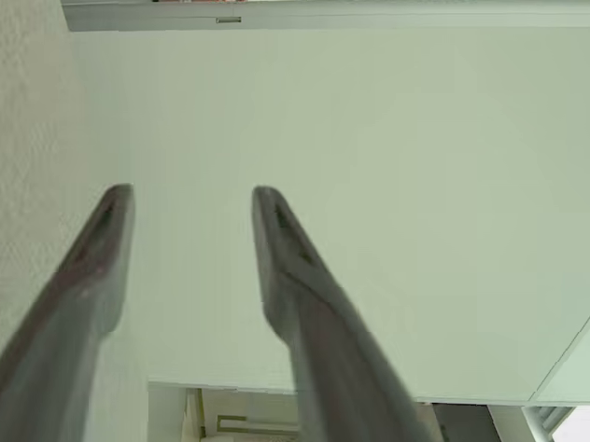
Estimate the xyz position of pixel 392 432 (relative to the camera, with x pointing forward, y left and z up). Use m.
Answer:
(0.067, -0.012, -0.027)

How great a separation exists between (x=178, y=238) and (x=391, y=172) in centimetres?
38.8

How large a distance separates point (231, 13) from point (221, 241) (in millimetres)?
424

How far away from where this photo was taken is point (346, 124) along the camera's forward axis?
71.1 cm

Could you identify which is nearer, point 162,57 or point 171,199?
point 162,57

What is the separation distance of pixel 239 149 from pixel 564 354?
32.21 inches

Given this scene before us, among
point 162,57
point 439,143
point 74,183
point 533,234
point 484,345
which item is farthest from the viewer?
point 484,345

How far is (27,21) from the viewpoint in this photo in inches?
9.08

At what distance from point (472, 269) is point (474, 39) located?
0.43 meters

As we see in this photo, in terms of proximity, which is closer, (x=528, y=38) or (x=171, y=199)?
(x=528, y=38)

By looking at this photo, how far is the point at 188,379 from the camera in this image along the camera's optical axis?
3.793 feet

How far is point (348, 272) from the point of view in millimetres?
913

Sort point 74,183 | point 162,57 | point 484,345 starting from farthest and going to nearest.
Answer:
point 484,345, point 162,57, point 74,183

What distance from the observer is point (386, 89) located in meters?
0.68

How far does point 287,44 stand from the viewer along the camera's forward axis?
625 millimetres

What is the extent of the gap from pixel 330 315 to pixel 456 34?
648mm

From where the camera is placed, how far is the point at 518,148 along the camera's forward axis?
0.76 m

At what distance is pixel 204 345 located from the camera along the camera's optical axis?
1076 millimetres

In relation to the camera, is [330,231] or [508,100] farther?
[330,231]

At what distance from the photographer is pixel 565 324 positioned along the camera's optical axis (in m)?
1.03

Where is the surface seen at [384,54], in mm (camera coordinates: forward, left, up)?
(646, -119, 227)

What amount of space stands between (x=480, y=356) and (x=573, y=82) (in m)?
0.61

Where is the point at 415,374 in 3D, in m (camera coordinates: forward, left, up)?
(1.132, -0.255, -0.336)
